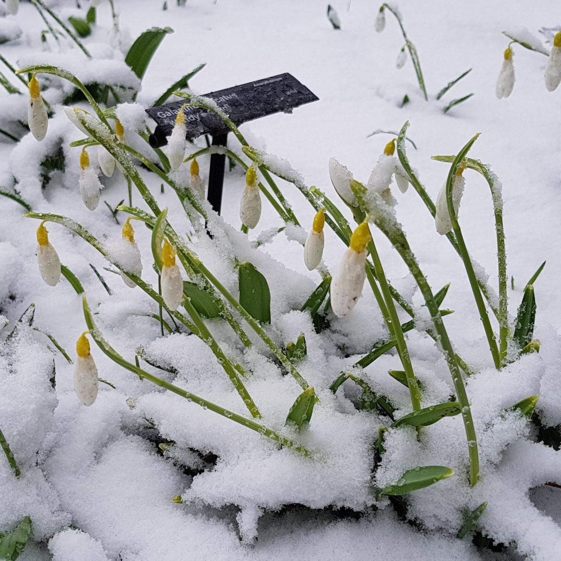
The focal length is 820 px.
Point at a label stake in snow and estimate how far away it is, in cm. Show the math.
Pixel: (236, 111)
Edge pixels: (154, 147), (302, 84)
Span in pixels = √((302 − 154)² + (147 − 84)²) = 161 px
Actual span ≈ 9.7 cm
Depth = focal length × actual span / span in pixels = 820 × 9.7 / 161 = 49.4 cm
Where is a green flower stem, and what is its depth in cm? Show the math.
Pixel: (440, 338)
Edge pixels: (395, 223), (478, 477)
Span in pixels = √((478 − 395)² + (477 − 223)²) = 267 px
Actual span ≈ 9.8 cm
Depth = focal length × actual span / span in pixels = 820 × 9.8 / 267 = 30.1 cm
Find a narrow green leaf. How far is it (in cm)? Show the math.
Pixel: (417, 480)
Edge pixels: (378, 493), (452, 470)
Span in pixels = √((452 − 378)² + (493 − 470)²) = 77 px
Actual span ≈ 3.1 cm
Depth = focal length × actual span / span in pixels = 820 × 3.1 / 77 = 33.0 cm
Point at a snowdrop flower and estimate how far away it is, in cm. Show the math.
Pixel: (350, 273)
Edge pixels: (338, 317), (365, 221)
Span in pixels = √((365 − 338)² + (317 − 221)²) = 100 px
Actual span ≈ 3.4 cm
Depth = focal length × actual span / span in pixels = 820 × 3.4 / 100 = 27.9 cm
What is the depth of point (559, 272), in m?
0.535
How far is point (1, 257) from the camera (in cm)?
49.5
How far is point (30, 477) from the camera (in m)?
0.371
